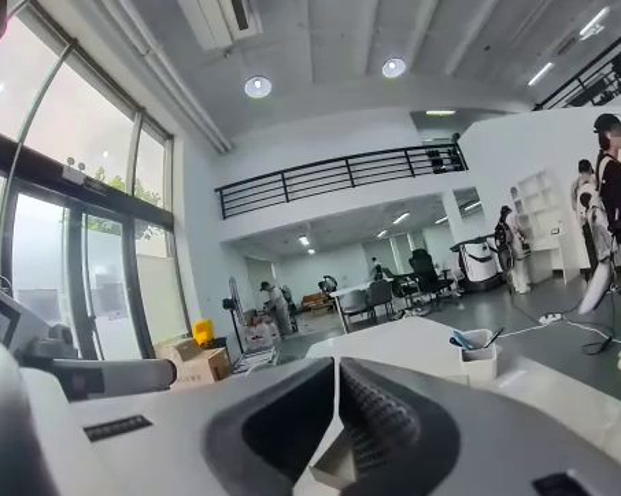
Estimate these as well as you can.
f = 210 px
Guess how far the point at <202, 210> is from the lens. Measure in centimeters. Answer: That's 385.1 cm.
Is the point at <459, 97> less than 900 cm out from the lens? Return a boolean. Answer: True
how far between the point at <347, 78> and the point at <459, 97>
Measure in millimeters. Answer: They're about 3177 mm apart.
